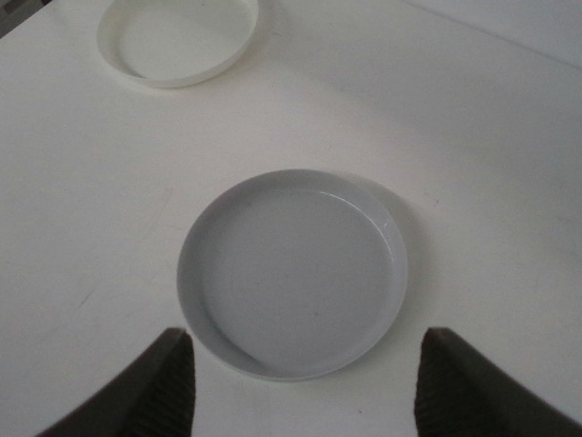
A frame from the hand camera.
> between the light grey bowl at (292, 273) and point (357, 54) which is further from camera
Point (357, 54).
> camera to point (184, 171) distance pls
52.0 centimeters.
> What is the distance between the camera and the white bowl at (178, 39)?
61.7 centimeters.
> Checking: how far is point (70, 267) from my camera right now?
47.5 centimeters.
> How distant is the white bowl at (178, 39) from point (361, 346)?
40.7 centimeters.
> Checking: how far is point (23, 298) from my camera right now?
46.3 centimeters.
